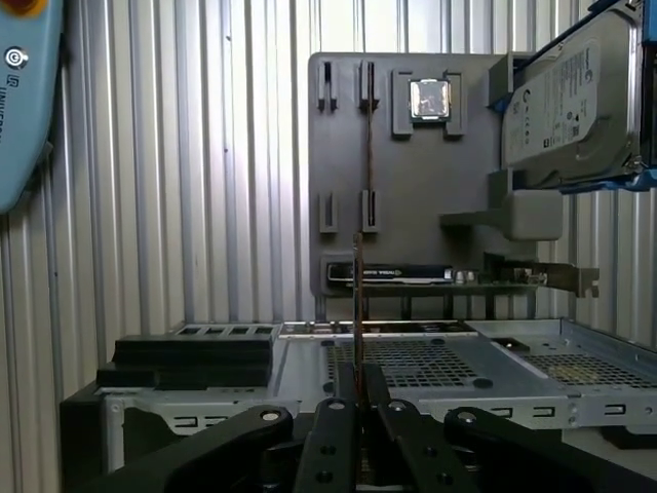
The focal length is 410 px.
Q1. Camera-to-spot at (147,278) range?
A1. The estimated depth of the spot at (147,278) from the camera is 14.1 inches.

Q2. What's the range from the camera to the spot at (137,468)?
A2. Measured from the camera, the spot at (137,468) is 3.3 inches away.

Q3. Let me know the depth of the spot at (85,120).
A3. From where the picture was taken, the spot at (85,120) is about 13.8 inches away.

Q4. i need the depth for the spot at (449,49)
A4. The spot at (449,49) is at a depth of 14.2 inches.

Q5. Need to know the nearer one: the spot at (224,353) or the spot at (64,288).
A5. Of the spot at (224,353) and the spot at (64,288), the one in front from the camera's view is the spot at (224,353).

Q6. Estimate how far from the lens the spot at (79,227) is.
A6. In camera coordinates, the spot at (79,227) has a depth of 13.9 inches.

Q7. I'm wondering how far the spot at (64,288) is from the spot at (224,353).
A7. The 3D distance between the spot at (224,353) and the spot at (64,288) comes to 8.6 inches.

